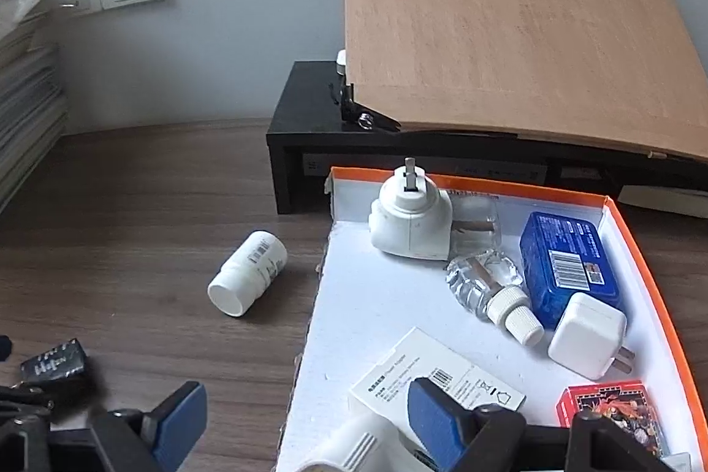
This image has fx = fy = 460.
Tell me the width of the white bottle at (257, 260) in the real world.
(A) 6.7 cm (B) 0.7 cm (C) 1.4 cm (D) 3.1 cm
D
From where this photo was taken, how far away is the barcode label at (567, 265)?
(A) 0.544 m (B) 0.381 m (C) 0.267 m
C
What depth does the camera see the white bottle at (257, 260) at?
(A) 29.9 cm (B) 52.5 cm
A
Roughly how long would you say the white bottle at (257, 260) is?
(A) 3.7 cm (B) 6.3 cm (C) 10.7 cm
B
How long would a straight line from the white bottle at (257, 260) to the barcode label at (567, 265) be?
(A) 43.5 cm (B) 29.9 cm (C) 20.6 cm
C
